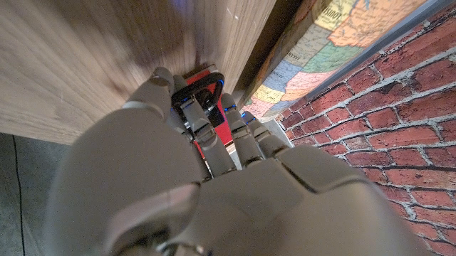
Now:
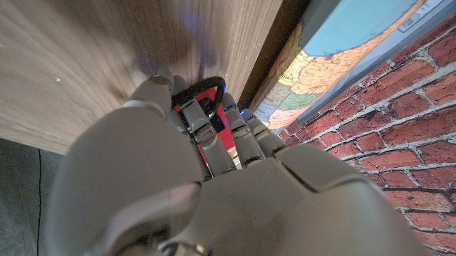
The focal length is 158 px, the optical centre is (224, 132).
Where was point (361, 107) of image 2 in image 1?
[378, 78]
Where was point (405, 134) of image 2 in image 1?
[426, 109]
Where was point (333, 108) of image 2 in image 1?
[345, 81]
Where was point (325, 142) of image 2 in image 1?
[331, 119]
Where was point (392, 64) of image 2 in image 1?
[427, 24]
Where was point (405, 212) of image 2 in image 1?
[410, 190]
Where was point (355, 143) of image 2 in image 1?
[364, 119]
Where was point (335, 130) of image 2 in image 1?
[343, 105]
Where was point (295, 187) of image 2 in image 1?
on the gripper
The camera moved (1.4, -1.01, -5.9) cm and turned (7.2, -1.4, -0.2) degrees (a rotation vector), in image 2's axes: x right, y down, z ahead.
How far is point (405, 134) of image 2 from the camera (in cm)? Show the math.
Match in image 1: (426, 109)
Lens distortion: small
Without the rotation = (426, 109) rotated by (-7.2, 1.4, 0.2) degrees = (434, 129)
Parallax in x = 434 - 405 = 29 px
Pixels from centre = 434 - 224 = 210 px
Depth = (focal length · move right - pixels from centre · move ahead) / parallax = (158 · 1.4 - 210 · (-5.9)) / 29 = (221.2 - (-1239)) / 29 = 1460.2 / 29 = 50.4 cm
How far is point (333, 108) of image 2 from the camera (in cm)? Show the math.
Match in image 1: (345, 81)
Lens distortion: small
Without the rotation = (345, 81) rotated by (-7.2, 1.4, 0.2) degrees = (347, 102)
Parallax in x = 347 - 333 = 14 px
Pixels from centre = 347 - 224 = 123 px
Depth = (focal length · move right - pixels from centre · move ahead) / parallax = (158 · 1.4 - 123 · (-5.9)) / 14 = (221.2 - (-725.7)) / 14 = 946.9 / 14 = 67.6 cm
